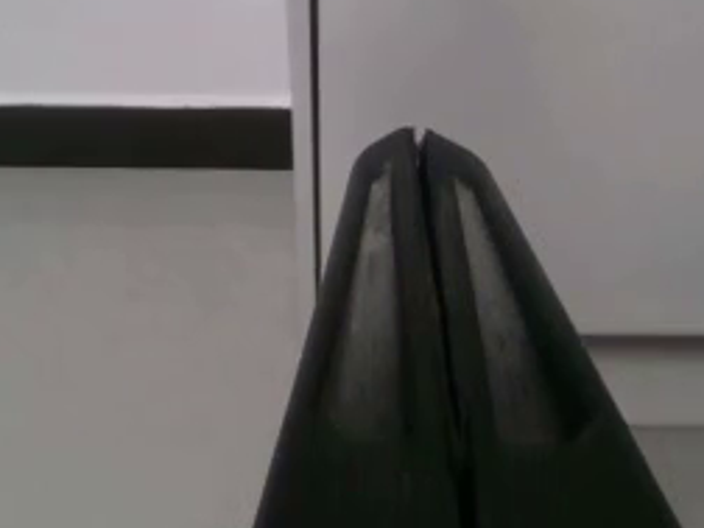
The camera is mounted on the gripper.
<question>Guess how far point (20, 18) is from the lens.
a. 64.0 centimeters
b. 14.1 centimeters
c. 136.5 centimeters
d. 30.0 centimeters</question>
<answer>a. 64.0 centimeters</answer>
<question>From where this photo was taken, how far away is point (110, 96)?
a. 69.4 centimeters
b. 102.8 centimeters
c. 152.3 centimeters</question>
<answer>a. 69.4 centimeters</answer>
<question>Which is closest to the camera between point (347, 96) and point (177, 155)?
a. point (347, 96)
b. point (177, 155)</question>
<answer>a. point (347, 96)</answer>
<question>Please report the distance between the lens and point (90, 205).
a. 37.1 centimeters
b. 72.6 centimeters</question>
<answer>b. 72.6 centimeters</answer>
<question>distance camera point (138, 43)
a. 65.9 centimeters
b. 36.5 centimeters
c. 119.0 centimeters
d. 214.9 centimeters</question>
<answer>a. 65.9 centimeters</answer>
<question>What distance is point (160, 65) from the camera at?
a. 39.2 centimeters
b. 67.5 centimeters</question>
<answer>b. 67.5 centimeters</answer>
